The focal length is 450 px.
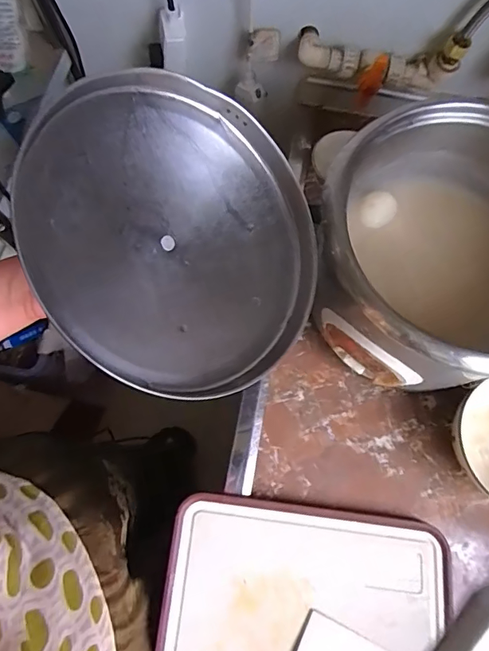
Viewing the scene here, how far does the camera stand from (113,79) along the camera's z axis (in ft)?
1.01

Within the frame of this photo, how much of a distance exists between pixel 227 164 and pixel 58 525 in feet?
1.13

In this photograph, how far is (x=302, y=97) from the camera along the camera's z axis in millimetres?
688

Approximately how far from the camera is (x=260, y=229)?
405 millimetres

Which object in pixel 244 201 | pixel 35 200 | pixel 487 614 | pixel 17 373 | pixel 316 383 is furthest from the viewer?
pixel 17 373

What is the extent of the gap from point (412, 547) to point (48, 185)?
0.52 meters

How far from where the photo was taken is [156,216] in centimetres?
35.8

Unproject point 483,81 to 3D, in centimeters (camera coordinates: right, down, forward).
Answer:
(33.4, -34.5, 61.3)

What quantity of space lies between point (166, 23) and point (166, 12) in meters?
0.01

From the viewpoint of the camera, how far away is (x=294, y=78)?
0.66 m

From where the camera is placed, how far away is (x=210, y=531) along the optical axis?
533 millimetres

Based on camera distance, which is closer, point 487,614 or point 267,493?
point 487,614

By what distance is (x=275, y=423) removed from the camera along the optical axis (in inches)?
22.84

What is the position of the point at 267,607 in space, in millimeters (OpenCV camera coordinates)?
(24, 295, 518)

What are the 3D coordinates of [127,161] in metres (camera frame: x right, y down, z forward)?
(-0.091, -0.128, 0.338)

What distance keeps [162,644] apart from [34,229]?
0.45 metres

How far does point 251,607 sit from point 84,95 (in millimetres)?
521

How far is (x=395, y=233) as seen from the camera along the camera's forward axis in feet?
1.73

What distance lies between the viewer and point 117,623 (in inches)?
16.46

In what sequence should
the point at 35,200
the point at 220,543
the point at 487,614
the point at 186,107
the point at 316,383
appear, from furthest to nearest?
the point at 316,383
the point at 220,543
the point at 186,107
the point at 35,200
the point at 487,614

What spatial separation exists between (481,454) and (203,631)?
36.6cm

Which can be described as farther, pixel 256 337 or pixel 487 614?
pixel 256 337

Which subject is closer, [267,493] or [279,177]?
[279,177]
